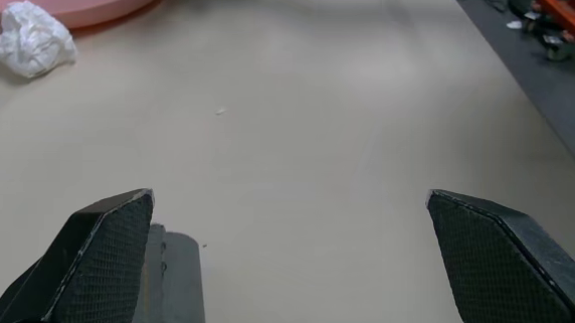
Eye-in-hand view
Q1. Confirm or deny: the white wad is wider than 40 mm.
A1. Yep

Q2. what is distance of the white wad to the camera
[millimeters]
A2. 285 mm

